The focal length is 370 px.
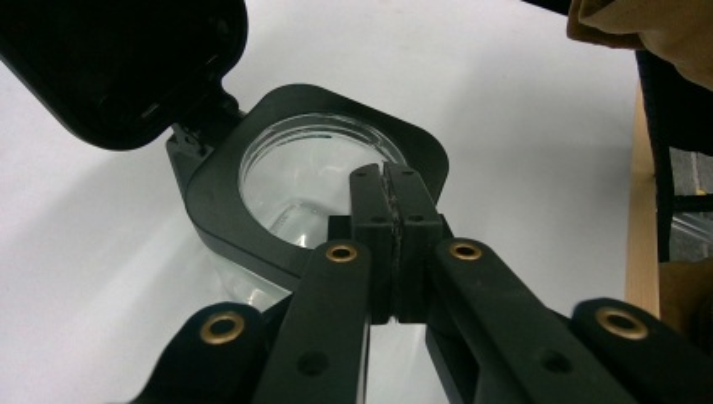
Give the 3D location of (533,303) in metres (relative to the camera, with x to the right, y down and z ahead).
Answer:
(0.029, 0.017, 0.060)

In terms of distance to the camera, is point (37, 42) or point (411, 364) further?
point (411, 364)

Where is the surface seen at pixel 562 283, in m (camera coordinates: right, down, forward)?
(0.115, 0.045, 0.203)

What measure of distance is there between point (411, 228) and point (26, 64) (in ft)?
0.32

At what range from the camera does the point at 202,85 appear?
123 mm

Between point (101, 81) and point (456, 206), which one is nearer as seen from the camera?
point (101, 81)

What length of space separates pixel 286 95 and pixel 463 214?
5.17 inches

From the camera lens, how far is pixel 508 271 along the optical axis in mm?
69

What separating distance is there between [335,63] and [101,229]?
19.5cm

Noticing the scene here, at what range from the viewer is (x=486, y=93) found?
29.0 cm

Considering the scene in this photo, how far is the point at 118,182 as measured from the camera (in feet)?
0.66

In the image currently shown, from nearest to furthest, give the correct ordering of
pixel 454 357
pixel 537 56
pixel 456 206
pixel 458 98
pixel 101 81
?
pixel 454 357, pixel 101 81, pixel 456 206, pixel 458 98, pixel 537 56

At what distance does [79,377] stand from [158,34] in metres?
0.14

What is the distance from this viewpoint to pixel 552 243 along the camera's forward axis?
21.7 centimetres

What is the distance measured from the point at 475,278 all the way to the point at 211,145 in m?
0.10

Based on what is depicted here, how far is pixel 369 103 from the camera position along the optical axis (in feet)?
0.86

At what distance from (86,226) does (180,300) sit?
0.07m

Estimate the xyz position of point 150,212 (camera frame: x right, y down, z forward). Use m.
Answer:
(-0.109, 0.006, 0.193)

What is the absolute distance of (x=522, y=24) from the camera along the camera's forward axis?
14.43 inches

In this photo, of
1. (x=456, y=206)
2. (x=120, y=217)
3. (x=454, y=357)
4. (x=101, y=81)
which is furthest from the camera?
(x=456, y=206)

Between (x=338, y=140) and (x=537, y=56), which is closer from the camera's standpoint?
(x=338, y=140)

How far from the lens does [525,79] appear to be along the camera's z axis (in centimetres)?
30.9

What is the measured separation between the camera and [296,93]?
13.9 centimetres
